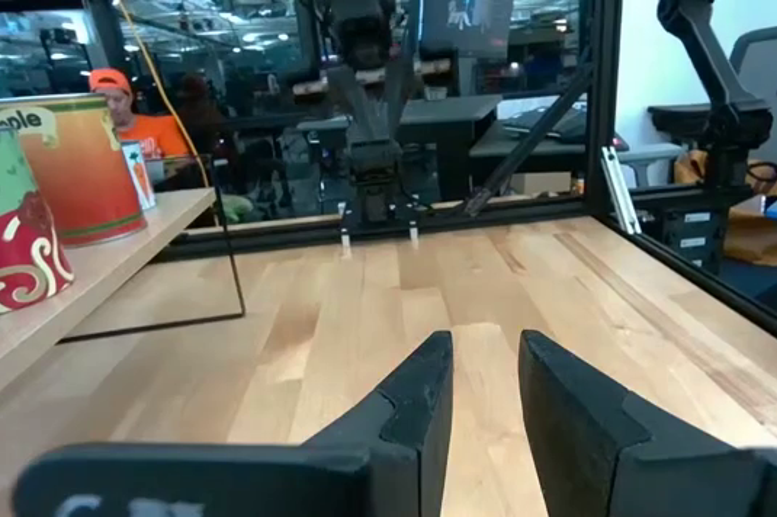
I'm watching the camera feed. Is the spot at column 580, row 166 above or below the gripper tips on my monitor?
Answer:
above
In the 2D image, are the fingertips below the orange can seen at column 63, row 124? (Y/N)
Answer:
Y
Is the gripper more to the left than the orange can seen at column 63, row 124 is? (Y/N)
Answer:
N
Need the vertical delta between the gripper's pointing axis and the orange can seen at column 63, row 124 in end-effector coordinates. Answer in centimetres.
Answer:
3.9 up
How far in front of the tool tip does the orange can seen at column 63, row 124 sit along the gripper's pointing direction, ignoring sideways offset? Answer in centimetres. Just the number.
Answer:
21.6
